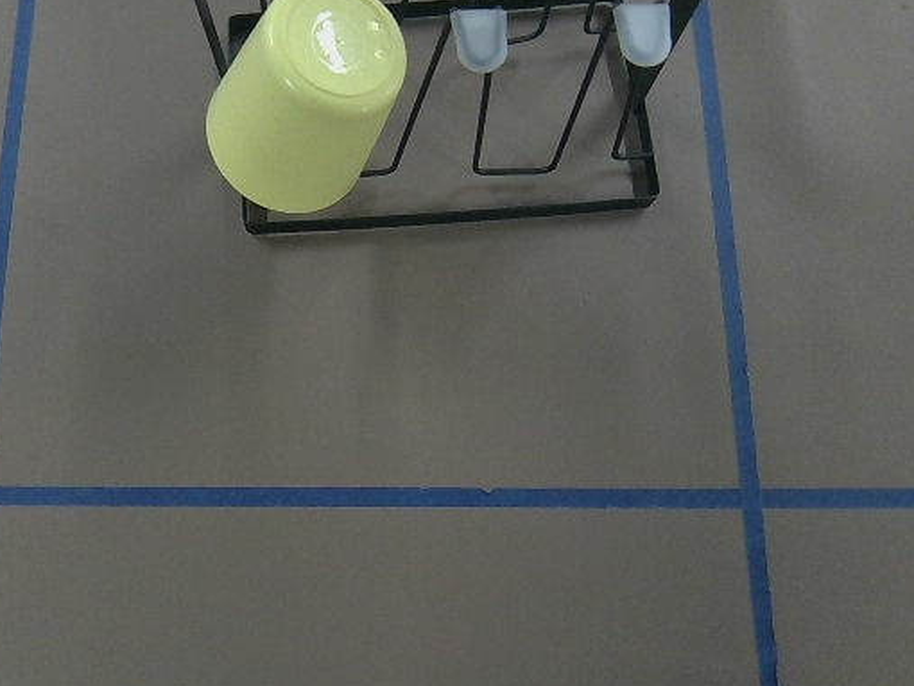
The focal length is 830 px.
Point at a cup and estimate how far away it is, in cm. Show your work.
Location: (300, 108)
Edges: (235, 59), (381, 131)
Apparent size = sqrt((381 - 235)^2 + (131 - 59)^2) = 163 px
Real size ≈ 6.4 cm
Distance from the camera = focal length * real size / apparent size = 830 * 6.4 / 163 = 32.6 cm
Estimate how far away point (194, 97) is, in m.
0.48
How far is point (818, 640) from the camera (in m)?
0.41
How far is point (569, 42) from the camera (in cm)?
48.3
